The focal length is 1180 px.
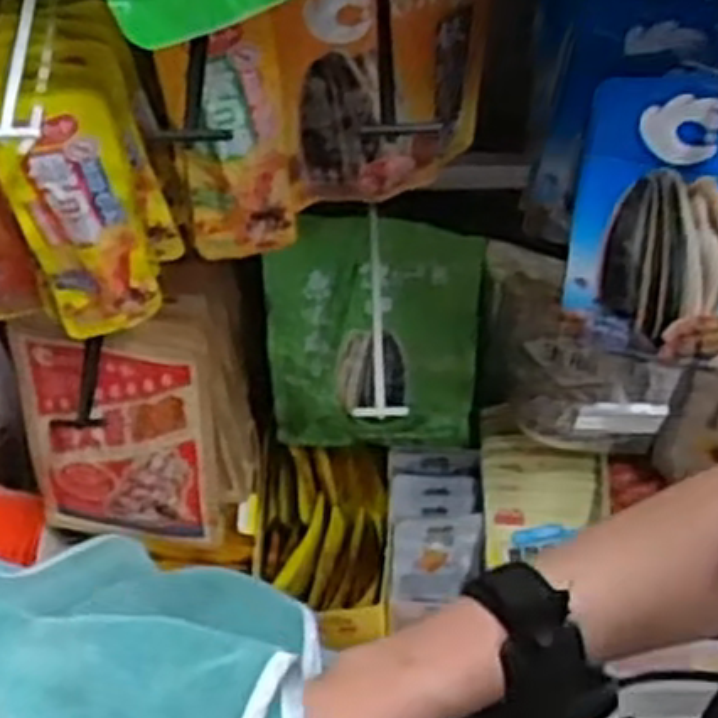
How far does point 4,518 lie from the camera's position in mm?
1118

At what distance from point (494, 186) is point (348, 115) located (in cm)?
22.3

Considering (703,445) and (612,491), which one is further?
(612,491)

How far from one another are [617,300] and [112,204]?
314 millimetres

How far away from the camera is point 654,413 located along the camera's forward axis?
838 millimetres

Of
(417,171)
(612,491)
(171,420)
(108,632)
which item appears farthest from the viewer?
(612,491)

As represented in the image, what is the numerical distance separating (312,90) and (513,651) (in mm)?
406

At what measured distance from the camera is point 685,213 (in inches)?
26.75

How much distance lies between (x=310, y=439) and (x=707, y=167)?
0.56 metres

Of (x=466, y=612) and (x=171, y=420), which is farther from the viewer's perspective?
(x=171, y=420)

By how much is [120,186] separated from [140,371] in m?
0.27

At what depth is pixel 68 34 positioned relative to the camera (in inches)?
25.94

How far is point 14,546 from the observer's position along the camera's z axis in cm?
112.7

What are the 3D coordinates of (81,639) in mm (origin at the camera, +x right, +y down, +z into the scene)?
(-98, 99, 419)

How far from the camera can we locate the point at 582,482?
1.22 meters

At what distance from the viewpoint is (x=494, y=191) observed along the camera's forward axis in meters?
0.97

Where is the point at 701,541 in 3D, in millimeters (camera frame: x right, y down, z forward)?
(140, 75, 494)

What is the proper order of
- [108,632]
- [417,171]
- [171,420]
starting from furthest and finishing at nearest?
[171,420]
[417,171]
[108,632]

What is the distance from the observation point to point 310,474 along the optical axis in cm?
115.9

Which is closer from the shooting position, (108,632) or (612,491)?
(108,632)

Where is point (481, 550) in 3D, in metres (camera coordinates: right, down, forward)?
(0.120, 0.188, 1.177)

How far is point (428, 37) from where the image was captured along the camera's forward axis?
2.474 ft

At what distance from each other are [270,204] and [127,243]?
111 millimetres
